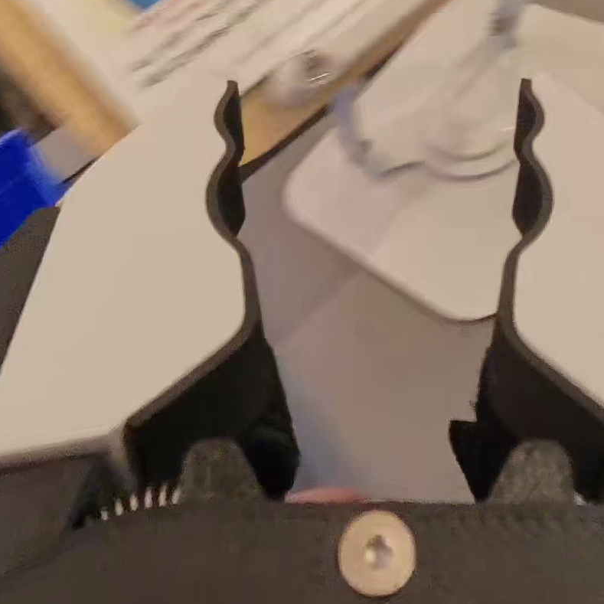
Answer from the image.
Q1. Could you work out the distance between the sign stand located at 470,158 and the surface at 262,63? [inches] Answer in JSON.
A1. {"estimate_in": 7.4}

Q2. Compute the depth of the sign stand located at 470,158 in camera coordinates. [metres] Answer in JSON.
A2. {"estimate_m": 0.359}

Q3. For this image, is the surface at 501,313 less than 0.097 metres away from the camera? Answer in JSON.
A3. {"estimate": true}

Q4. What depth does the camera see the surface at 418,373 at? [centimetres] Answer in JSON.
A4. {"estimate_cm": 33.7}

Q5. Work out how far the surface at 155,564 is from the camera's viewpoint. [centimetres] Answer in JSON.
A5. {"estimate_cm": 5.8}

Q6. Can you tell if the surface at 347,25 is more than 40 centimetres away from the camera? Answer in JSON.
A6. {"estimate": false}

